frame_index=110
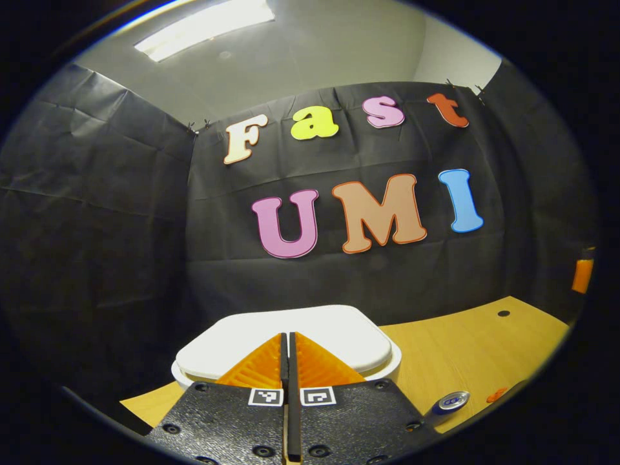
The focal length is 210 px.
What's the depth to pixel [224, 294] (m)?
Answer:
0.924 m
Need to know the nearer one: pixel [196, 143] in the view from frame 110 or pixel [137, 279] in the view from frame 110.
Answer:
pixel [137, 279] in the view from frame 110
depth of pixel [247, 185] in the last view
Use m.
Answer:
0.902 m
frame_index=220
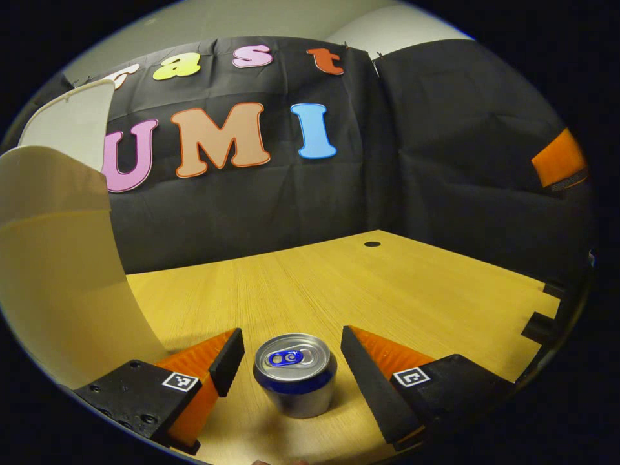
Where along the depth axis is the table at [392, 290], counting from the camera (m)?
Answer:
0.360 m
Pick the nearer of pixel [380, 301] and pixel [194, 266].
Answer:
pixel [380, 301]
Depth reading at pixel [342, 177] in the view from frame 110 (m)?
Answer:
0.790 m
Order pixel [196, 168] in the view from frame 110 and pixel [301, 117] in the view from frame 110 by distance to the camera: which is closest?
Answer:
pixel [301, 117] in the view from frame 110
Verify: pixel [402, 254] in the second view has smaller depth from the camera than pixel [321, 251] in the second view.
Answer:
yes
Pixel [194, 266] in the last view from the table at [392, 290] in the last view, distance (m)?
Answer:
0.617 m
